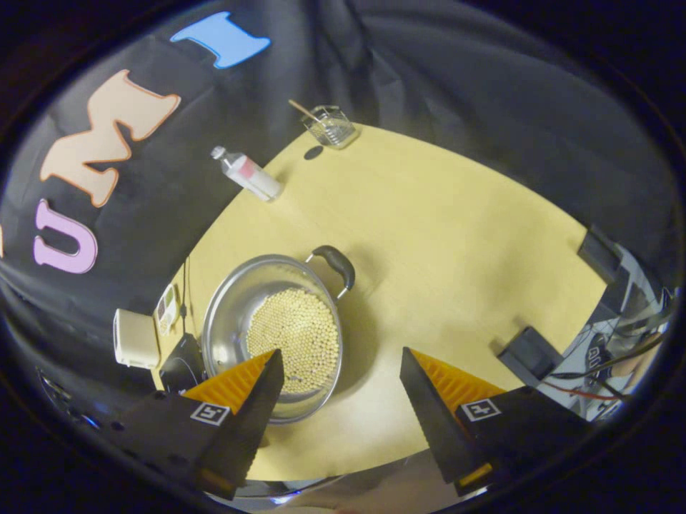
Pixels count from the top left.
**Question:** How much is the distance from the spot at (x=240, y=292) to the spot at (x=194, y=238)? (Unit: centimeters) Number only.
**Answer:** 43.3

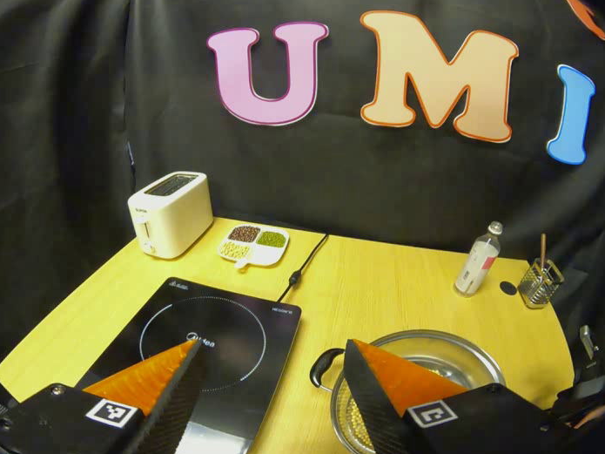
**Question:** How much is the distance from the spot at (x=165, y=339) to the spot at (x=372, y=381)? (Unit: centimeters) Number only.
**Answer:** 34.8

